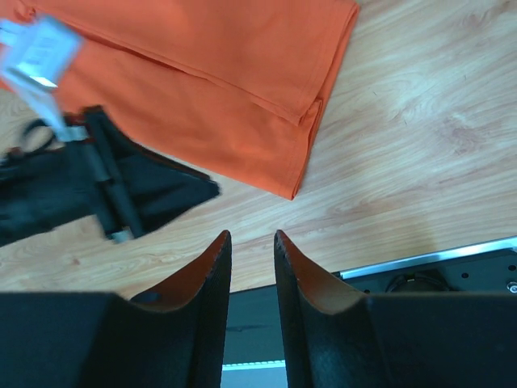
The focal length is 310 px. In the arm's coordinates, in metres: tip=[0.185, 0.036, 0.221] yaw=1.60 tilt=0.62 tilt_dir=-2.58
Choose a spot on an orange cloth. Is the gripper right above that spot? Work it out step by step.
Orange cloth: at (220, 85)
Where the gripper would land: (321, 149)
Offset right in the image ≈ -0.117 m
Offset up in the image ≈ 0.065 m
Image right, in the arm's axes = (cos(yaw), sin(yaw)) = (cos(1.60), sin(1.60)) = (-0.029, 1.000)
Image up, in the arm's axes = (-sin(yaw), cos(yaw)) = (-1.000, -0.029)
Move = offset right × image right + offset up × image up = -0.117 × (-0.029, 1.000) + 0.065 × (-1.000, -0.029) = (-0.062, -0.119) m
Target = tip + move = (0.185, 0.036) + (-0.062, -0.119) = (0.123, -0.083) m
Length of the move = √((-0.062)² + (-0.119)²) = 0.134 m
Lined up (within 0.02 m)? 0.134 ≥ 0.02, so no
